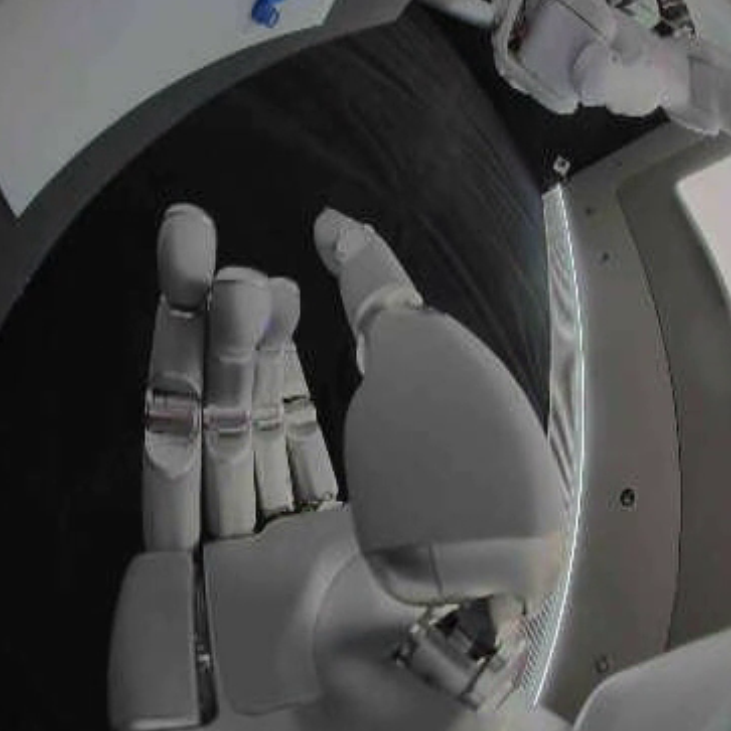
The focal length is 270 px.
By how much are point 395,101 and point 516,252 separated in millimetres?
1065

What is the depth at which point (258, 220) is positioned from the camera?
57.4 centimetres

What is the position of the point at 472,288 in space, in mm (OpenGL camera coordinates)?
(478, 268, -1137)

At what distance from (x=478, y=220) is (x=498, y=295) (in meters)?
0.33

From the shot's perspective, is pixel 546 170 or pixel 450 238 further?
pixel 546 170

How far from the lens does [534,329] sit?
1.58 metres

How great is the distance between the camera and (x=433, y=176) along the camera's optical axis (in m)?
1.07

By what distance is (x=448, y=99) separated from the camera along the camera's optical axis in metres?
1.32

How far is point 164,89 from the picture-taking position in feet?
0.42

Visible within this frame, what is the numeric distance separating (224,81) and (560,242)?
2648mm

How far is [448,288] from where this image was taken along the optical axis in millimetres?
1024

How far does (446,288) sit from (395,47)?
117.9 cm

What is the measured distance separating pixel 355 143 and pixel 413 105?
55.6 centimetres

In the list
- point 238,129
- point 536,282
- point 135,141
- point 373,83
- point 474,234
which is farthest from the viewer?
point 536,282

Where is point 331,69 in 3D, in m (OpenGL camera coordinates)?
(-0.111, 0.898, -0.777)

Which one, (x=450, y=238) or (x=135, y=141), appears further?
(x=450, y=238)

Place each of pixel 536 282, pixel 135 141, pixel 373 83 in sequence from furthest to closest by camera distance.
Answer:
pixel 536 282 > pixel 373 83 > pixel 135 141

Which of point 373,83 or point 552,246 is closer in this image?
point 373,83

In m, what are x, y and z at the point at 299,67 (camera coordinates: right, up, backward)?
(-0.211, 0.820, -0.686)

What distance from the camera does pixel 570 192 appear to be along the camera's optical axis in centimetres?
201.9

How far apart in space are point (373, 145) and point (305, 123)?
280 millimetres

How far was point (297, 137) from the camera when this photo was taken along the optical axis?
65.8 centimetres

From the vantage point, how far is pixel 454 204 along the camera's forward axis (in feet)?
3.72
